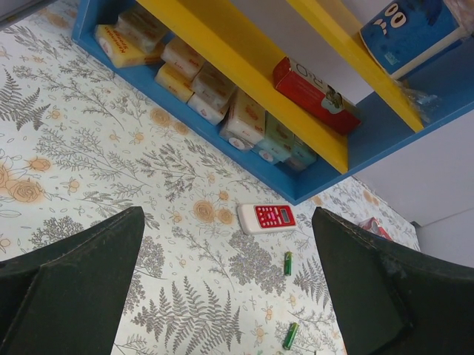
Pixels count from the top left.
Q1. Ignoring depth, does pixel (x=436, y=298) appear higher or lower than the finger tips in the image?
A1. In the image, pixel (x=436, y=298) appears lower than the finger tips.

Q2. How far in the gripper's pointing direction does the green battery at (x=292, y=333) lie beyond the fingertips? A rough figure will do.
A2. Around 22 millimetres to go.

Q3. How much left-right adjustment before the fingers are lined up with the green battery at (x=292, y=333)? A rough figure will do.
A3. My estimate is 96 millimetres right.

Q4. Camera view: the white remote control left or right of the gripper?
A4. For the white remote control, it's right.

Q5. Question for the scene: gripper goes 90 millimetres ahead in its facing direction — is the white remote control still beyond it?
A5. Yep

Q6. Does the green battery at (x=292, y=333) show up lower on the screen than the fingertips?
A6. Yep.

